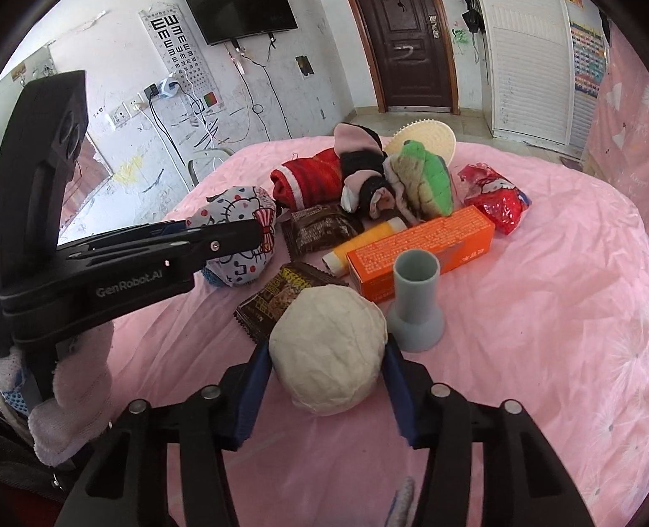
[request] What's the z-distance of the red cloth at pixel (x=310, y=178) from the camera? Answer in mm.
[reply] About 205 mm.
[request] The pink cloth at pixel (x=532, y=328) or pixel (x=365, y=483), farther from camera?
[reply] That would be the pink cloth at pixel (x=532, y=328).
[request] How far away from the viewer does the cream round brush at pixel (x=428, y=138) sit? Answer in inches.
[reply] Approximately 7.1 in.
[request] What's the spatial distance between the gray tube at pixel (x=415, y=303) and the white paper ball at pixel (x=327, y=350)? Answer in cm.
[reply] About 4.0 cm, straight-line.
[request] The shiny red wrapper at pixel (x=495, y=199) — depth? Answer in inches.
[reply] About 5.4 in from the camera.
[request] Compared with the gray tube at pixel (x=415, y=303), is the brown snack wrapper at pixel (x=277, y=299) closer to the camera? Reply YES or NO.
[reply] NO
